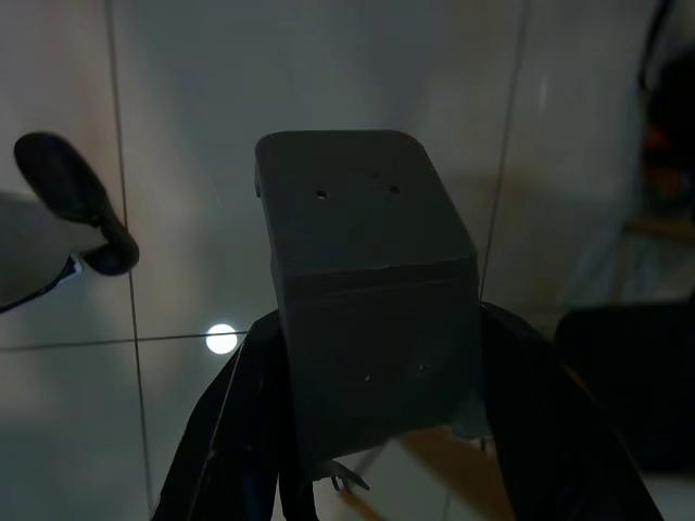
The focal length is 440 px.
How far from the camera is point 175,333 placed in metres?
0.629

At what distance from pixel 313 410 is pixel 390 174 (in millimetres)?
58

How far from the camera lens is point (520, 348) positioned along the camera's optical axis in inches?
3.25

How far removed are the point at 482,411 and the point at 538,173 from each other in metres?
0.853

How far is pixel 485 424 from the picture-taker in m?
0.099

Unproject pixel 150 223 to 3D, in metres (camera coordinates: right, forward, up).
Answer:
(-0.260, 0.583, 0.043)

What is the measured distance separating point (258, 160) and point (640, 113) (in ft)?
3.401

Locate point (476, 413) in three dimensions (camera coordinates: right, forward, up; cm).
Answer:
(2.9, 9.8, -3.5)

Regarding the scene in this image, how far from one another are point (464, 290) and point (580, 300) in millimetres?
988

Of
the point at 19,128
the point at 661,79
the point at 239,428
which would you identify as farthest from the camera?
the point at 661,79

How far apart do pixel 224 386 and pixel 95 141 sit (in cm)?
57.3

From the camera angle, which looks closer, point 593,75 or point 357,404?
point 357,404

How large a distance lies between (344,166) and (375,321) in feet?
0.135

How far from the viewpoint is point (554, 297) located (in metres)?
0.929

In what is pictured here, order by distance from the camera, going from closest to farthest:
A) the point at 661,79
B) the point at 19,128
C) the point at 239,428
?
the point at 239,428
the point at 19,128
the point at 661,79

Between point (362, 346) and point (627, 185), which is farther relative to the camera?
point (627, 185)

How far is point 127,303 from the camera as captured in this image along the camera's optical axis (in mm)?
608

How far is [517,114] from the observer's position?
2.754ft

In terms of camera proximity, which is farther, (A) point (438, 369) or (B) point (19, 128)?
(B) point (19, 128)

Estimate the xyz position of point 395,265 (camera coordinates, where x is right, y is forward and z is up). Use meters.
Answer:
(0.010, 0.087, -0.002)

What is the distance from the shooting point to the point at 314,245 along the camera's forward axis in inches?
3.41

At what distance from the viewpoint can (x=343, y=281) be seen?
84 mm

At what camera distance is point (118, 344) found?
0.622 m
